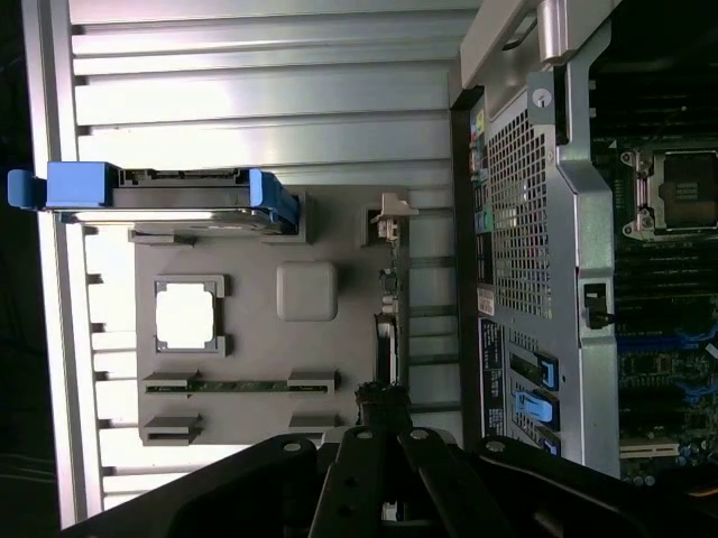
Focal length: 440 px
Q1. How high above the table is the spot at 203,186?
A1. ~152 millimetres

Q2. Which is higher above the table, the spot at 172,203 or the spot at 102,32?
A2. the spot at 172,203

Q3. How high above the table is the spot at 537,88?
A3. ~149 millimetres

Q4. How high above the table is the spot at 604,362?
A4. ~162 millimetres

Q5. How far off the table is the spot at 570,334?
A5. ~155 millimetres

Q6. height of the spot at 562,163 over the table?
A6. ~148 millimetres

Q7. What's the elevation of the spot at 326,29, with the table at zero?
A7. ~0 millimetres

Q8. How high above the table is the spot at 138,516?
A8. ~280 millimetres

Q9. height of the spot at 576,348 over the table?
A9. ~160 millimetres

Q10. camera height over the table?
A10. ~354 millimetres

